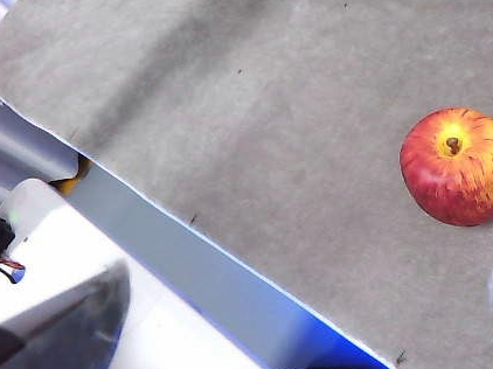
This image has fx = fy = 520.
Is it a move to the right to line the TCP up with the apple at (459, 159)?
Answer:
Yep.
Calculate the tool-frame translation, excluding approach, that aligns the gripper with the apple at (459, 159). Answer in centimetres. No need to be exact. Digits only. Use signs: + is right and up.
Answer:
9, -3
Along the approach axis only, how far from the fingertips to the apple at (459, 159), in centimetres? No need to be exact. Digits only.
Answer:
18
